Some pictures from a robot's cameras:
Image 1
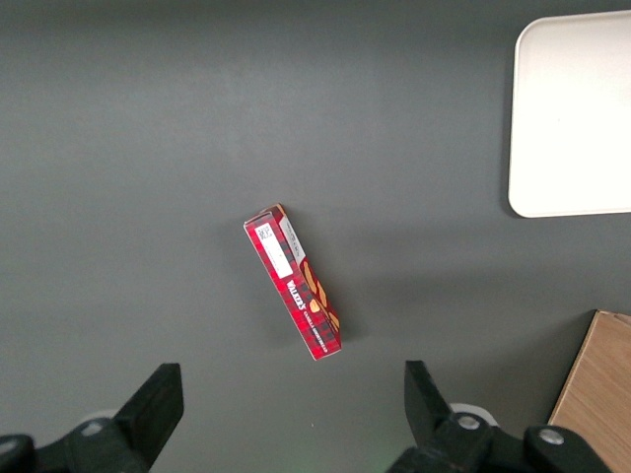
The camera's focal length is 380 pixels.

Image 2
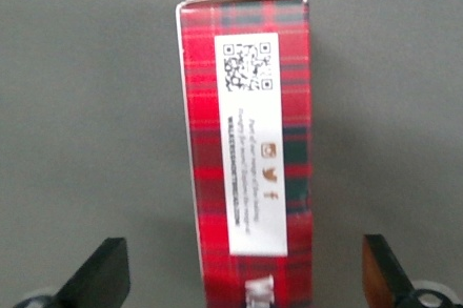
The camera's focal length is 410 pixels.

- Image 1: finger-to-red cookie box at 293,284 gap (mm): 352
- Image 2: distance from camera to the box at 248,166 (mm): 140
